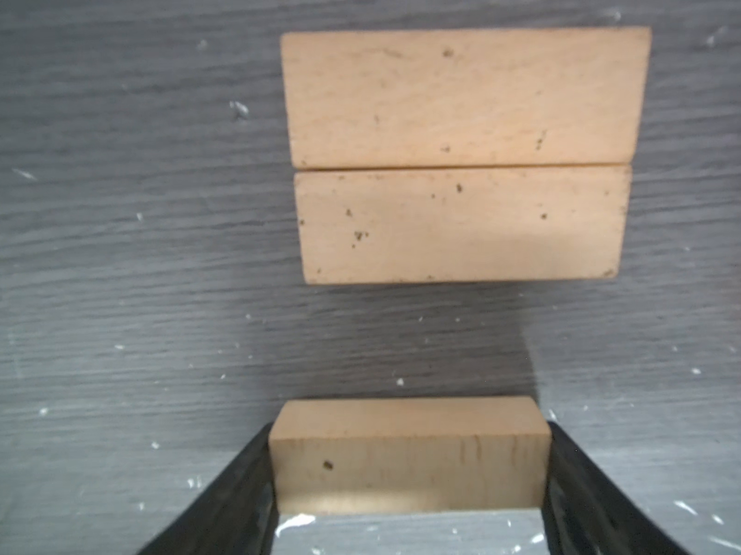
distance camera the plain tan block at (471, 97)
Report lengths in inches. 2.5 inches
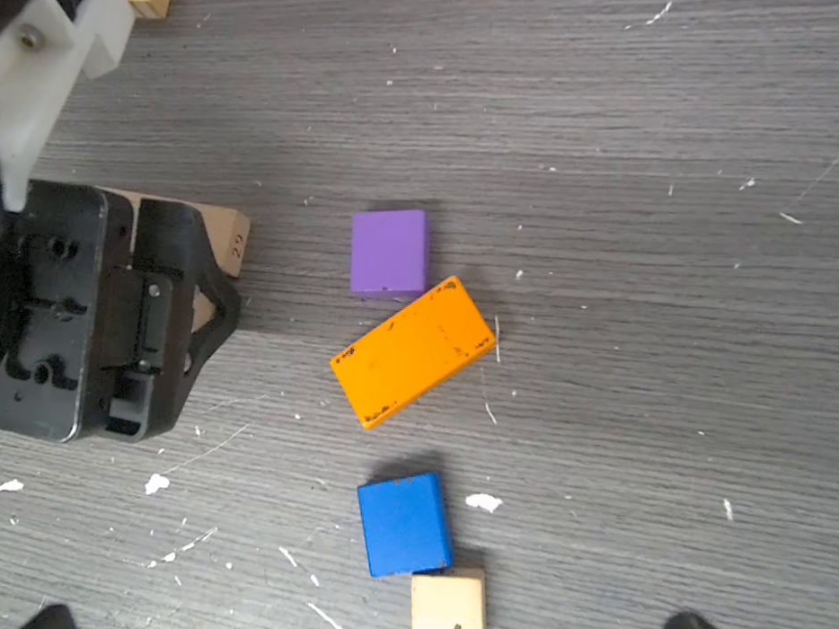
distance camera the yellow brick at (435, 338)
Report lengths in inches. 8.9 inches
